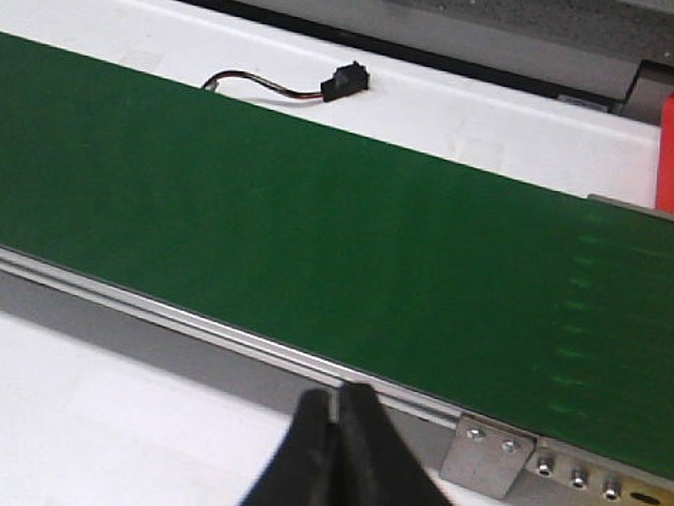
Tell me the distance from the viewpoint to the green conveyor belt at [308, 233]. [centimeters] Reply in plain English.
36.7 cm or so.
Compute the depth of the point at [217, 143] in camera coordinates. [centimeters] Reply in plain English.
Somewhere near 40.5 cm.
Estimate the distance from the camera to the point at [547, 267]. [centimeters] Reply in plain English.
35.9 cm.
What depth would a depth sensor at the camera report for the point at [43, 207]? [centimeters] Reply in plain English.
Roughly 37.0 cm.
